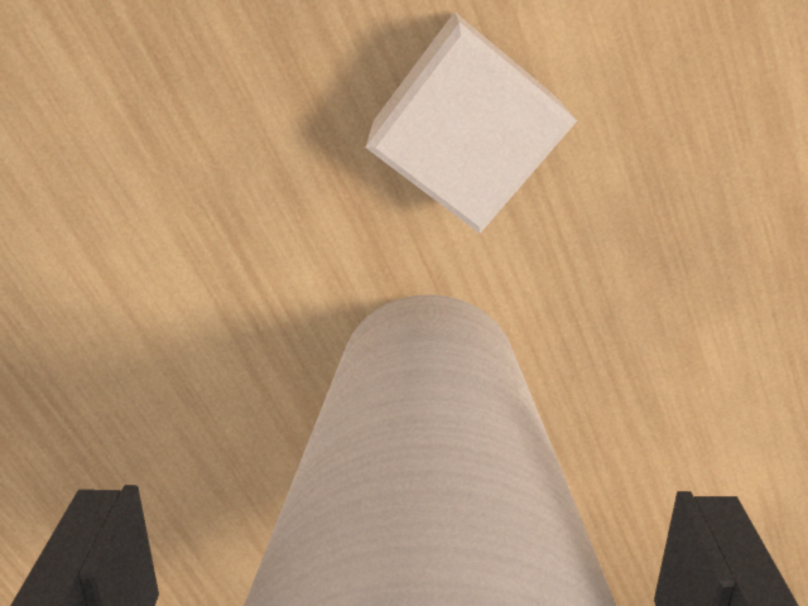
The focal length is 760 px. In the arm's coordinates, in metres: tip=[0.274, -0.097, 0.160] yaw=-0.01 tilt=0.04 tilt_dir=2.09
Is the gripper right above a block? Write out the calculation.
Block: at (469, 124)
Going straight down, the gripper lands at: (414, 319)
Gap right in the picture ≈ 0.009 m
Gap up in the picture ≈ 0.053 m
Picture right, in the arm's axes = (cos(yaw), sin(yaw)) = (cos(-0.01), sin(-0.01)) = (1.000, -0.010)
Picture up, in the arm's axes = (-sin(yaw), cos(yaw)) = (0.010, 1.000)
Move = gap right · picture right + gap up · picture up = 0.009 · (1.000, -0.010) + 0.053 · (0.010, 1.000) = (0.010, 0.053) m
New position = tip + move = (0.274, -0.097) + (0.010, 0.053) = (0.284, -0.044) m
Length of the move = √(0.010² + 0.053²) = 0.054 m
Lined up (within 0.02 m)? 0.054 ≥ 0.02, so no
